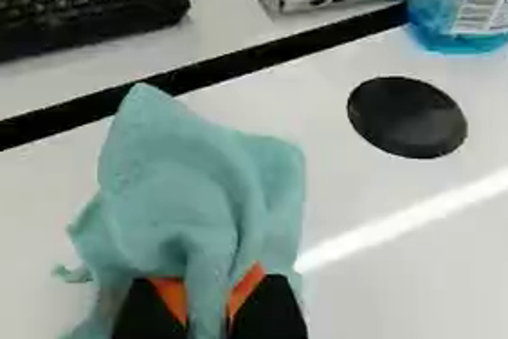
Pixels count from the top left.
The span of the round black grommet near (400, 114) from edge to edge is nine centimetres.
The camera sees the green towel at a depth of fifteen centimetres.
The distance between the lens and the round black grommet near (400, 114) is thirty-three centimetres.
